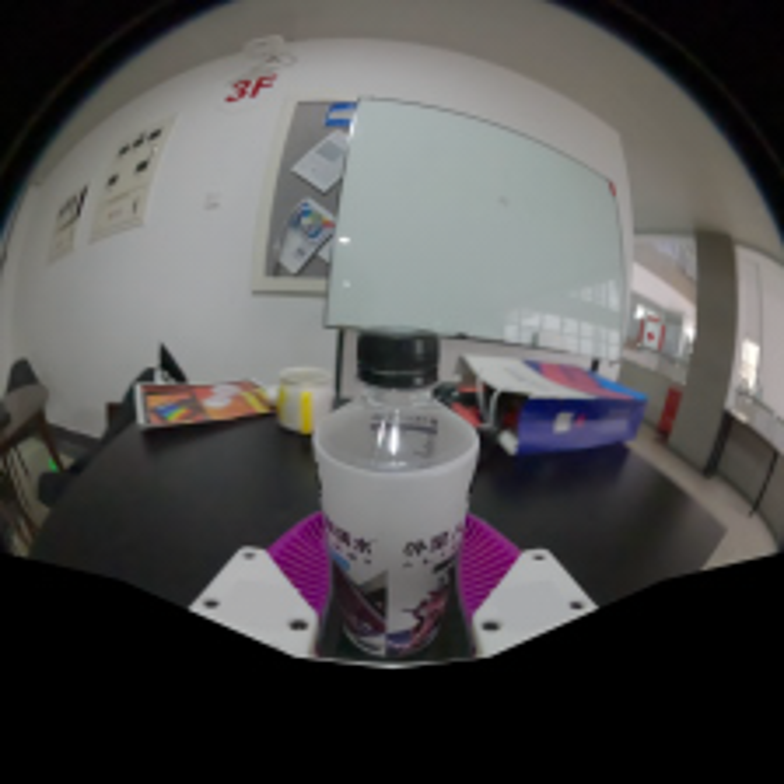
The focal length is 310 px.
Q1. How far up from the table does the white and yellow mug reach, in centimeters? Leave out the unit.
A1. 7.9

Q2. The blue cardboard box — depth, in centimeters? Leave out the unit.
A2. 47.8

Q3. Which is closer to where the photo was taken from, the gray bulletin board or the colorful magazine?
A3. colorful magazine

